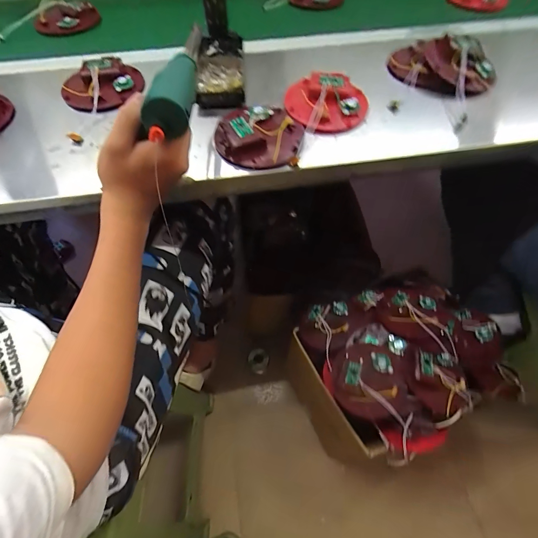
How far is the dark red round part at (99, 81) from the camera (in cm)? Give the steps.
Opposite edges: (61, 93), (143, 77)
Actual span ≈ 12.9 cm
Span in the image = sqrt((143 - 61)^2 + (93 - 77)^2) = 84 px
Focal length ≈ 310 px
Depth = focal length * actual span / span in the image = 310 * 12.9 / 84 = 47.6 cm
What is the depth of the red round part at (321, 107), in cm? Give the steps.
Opposite edges: (283, 104), (368, 104)
Actual span ≈ 12.3 cm
Span in the image = 368 - 283 = 85 px
Depth = focal length * actual span / span in the image = 310 * 12.3 / 85 = 44.9 cm
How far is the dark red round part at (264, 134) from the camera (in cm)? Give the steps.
Opposite edges: (213, 138), (303, 138)
Actual span ≈ 12.3 cm
Span in the image = 303 - 213 = 90 px
Depth = focal length * actual span / span in the image = 310 * 12.3 / 90 = 42.4 cm
